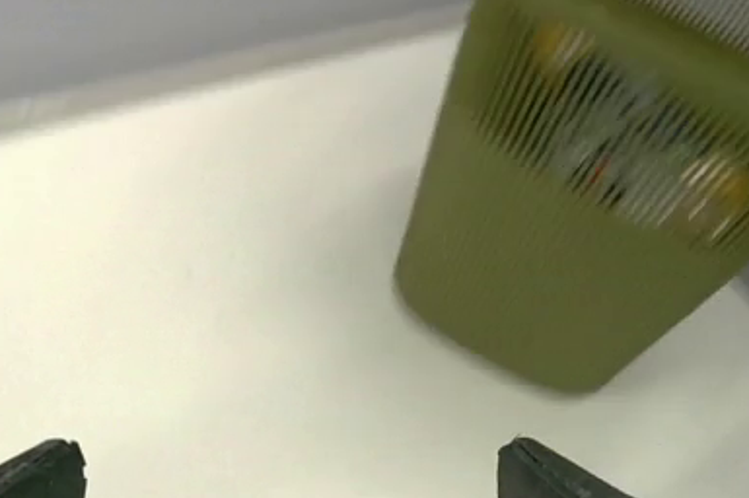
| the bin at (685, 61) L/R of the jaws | right |
